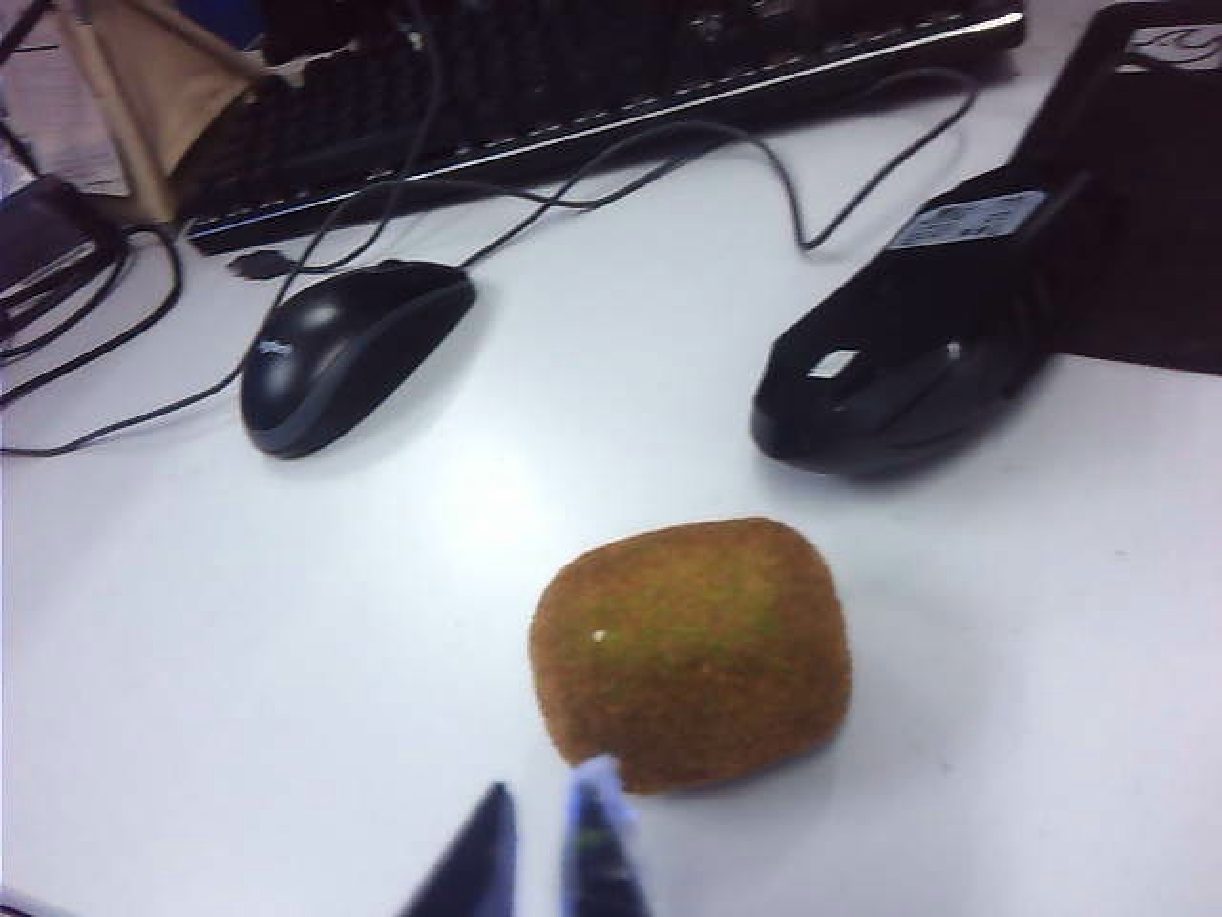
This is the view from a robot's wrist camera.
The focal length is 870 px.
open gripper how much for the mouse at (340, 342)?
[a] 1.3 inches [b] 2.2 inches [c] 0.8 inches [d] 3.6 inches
[b] 2.2 inches

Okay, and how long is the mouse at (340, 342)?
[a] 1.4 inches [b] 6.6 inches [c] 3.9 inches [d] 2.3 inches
[c] 3.9 inches

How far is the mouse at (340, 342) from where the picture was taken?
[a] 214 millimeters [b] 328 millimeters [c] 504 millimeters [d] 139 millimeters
[b] 328 millimeters

